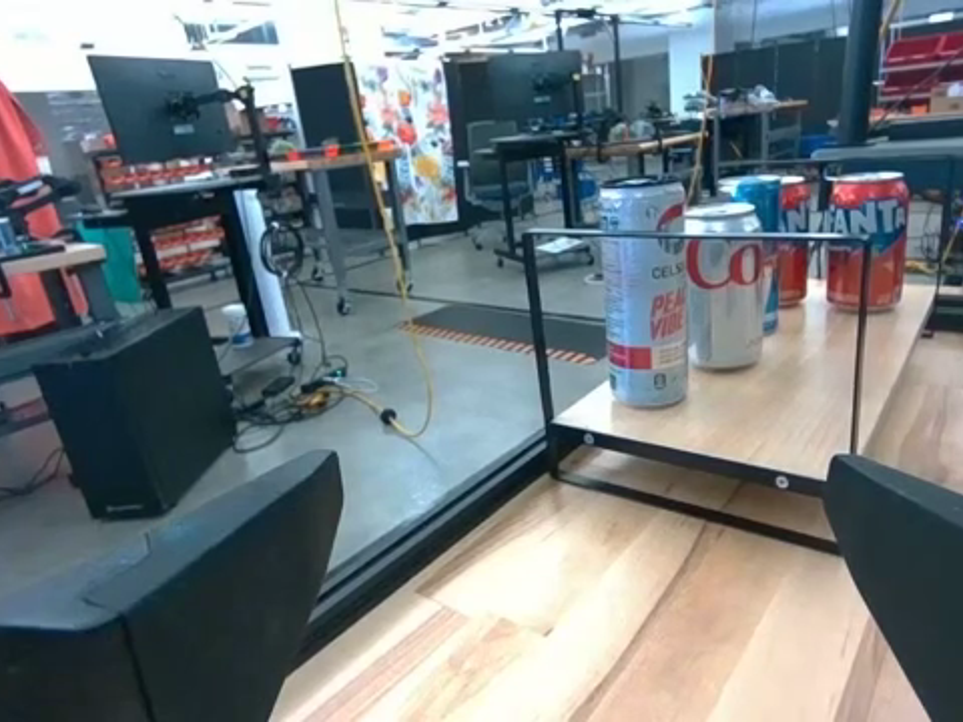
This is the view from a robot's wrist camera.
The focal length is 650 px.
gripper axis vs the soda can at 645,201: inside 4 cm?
Nope.
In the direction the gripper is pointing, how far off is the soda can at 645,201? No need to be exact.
About 33 cm, forward only.
